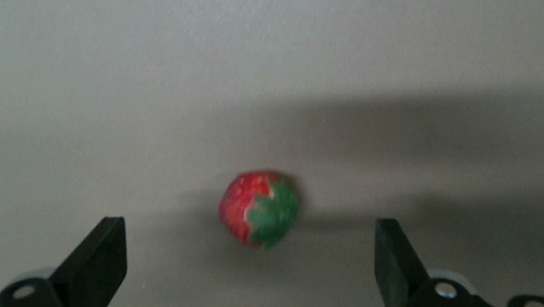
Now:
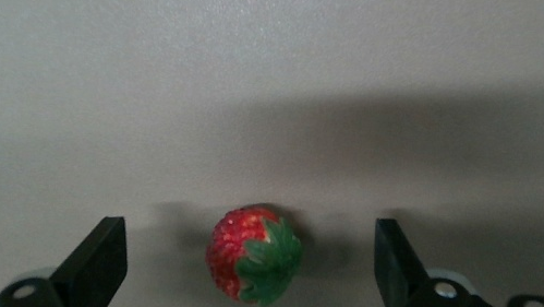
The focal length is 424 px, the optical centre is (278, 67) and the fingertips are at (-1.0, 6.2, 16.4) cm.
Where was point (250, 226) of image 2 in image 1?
[258, 185]
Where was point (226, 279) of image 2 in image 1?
[237, 224]
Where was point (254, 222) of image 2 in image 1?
[261, 182]
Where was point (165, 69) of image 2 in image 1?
[187, 58]
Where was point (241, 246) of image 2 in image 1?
[250, 201]
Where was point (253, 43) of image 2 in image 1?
[262, 37]
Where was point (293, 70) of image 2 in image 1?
[295, 61]
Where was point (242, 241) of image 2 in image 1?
[251, 197]
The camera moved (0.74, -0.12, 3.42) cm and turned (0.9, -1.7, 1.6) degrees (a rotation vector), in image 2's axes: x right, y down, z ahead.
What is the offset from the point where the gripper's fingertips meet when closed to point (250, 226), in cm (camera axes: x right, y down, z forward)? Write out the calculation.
Same point in image 1: (258, 185)
Lens distortion: small
Without the rotation = (258, 185) rotated by (-0.9, 1.7, -1.6) degrees = (274, 192)
Parallax in y = 192 - 226 = -34 px
Pixels from centre = 192 - 67 = 125 px
Depth = (focal length * move down - pixels from centre * move ahead) / parallax = (424 * (-0.12) - 125 * 3.42) / (-34) = (-50.88 - 427.5) / (-34) = -478.38 / (-34) = 14.1 cm
Right of the camera = (x - centre x) * depth / focal length = (250 - 278) * 14.1 / 424 = -0.9 cm
Down from the camera = (y - centre y) * depth / focal length = (226 - 67) * 14.1 / 424 = 5.3 cm
Offset = (right, down, depth) - fingertips = (-0.9, 5.3, 14.1) - (-1.0, 6.2, 16.4) = (0.1, -0.9, -2.3) cm
Between the fingers? maybe
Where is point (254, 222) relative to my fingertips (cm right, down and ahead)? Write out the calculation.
Same point in image 1: (261, 182)
Lens distortion: small
Without the rotation = (261, 182) rotated by (-0.9, 1.7, -1.6) degrees = (277, 189)
Parallax in y = 189 - 222 = -33 px
Pixels from centre = 189 - 67 = 122 px
Depth = (focal length * move down - pixels from centre * move ahead) / parallax = (424 * (-0.12) - 122 * 3.42) / (-33) = (-50.88 - 417.24) / (-33) = -468.12 / (-33) = 14.2 cm
Right of the camera = (x - centre x) * depth / focal length = (254 - 278) * 14.2 / 424 = -0.8 cm
Down from the camera = (y - centre y) * depth / focal length = (222 - 67) * 14.2 / 424 = 5.2 cm
Offset = (right, down, depth) - fingertips = (-0.8, 5.2, 14.2) - (-1.0, 6.2, 16.4) = (0.2, -1.0, -2.2) cm
Between the fingers? maybe
